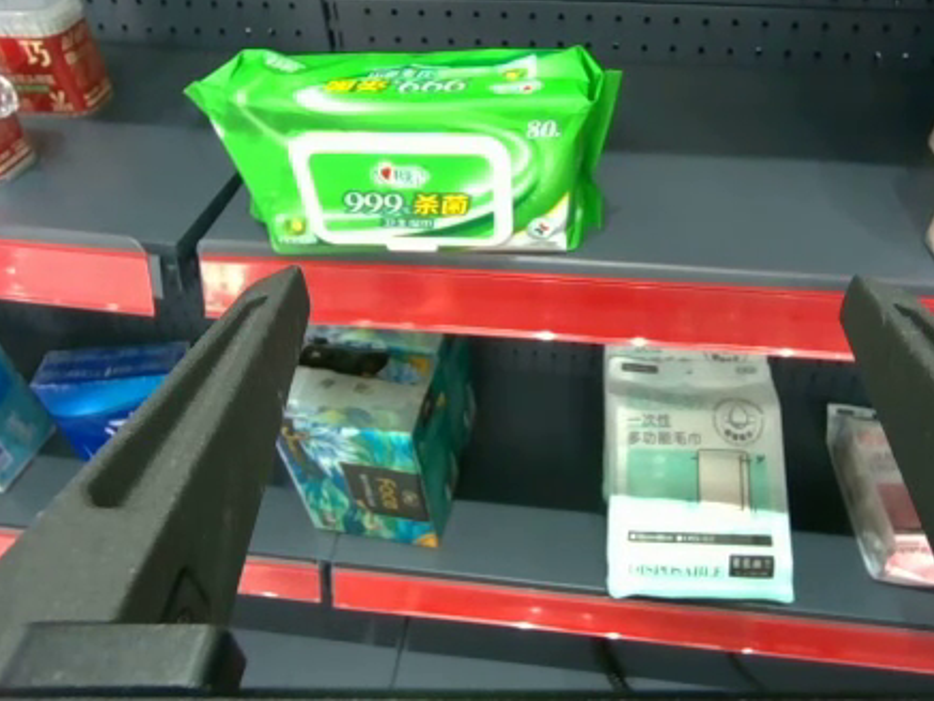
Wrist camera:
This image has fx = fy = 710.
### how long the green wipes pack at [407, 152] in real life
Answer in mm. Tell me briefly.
Roughly 195 mm.

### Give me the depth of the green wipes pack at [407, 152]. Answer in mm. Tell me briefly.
350 mm from the camera.

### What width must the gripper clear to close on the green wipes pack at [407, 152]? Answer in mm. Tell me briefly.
It measures about 104 mm.

